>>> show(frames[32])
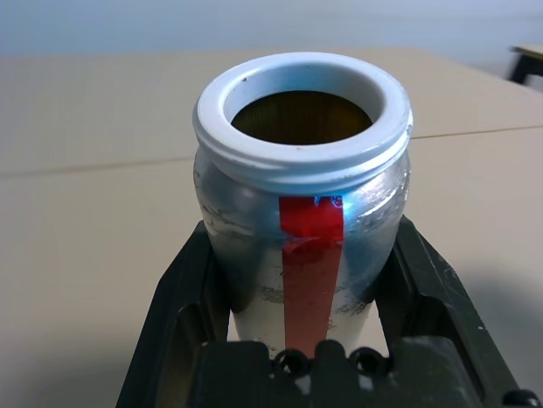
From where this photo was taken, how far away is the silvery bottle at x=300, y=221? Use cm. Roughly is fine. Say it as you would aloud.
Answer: Six centimetres.
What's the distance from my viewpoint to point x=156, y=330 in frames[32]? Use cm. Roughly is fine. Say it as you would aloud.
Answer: Seven centimetres.
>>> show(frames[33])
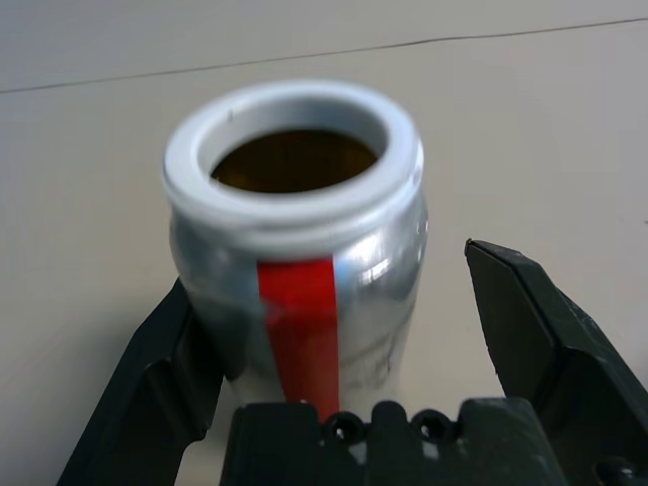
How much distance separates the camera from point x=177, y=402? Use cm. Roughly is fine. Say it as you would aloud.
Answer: Eight centimetres.
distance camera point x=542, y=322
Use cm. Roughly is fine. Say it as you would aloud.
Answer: Eight centimetres.
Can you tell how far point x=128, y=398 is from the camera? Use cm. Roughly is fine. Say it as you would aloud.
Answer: Seven centimetres.
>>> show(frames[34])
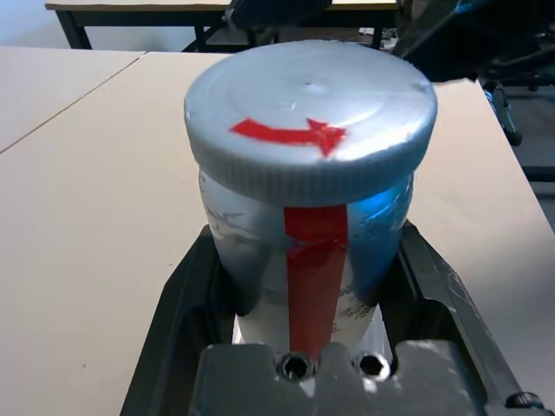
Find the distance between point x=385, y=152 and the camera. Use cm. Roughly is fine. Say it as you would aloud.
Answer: Seven centimetres.
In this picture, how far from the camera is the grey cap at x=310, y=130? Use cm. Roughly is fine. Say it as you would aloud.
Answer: Seven centimetres.
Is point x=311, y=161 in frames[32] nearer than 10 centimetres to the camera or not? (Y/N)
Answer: Y.
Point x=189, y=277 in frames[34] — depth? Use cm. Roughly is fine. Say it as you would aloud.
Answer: Ten centimetres.
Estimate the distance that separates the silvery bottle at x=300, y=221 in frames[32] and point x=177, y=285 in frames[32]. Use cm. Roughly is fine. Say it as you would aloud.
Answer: Four centimetres.
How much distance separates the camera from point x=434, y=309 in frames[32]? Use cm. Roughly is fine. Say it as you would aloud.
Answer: Seven centimetres.
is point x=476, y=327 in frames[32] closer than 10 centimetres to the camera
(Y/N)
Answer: Y.
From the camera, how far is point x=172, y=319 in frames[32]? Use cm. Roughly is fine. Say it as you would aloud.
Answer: Seven centimetres.
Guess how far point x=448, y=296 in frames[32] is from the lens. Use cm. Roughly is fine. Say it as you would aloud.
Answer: Seven centimetres.
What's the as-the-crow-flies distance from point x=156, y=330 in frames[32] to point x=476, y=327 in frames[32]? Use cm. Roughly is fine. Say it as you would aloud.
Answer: Six centimetres.
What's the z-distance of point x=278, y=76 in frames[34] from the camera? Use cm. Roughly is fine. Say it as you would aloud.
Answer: Nine centimetres.
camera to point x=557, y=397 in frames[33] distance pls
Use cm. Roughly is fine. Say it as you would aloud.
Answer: Eight centimetres.
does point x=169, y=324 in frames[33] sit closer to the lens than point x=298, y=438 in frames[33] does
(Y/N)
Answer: N.
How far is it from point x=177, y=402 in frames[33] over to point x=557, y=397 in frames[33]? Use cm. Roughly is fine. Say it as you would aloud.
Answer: Eight centimetres.
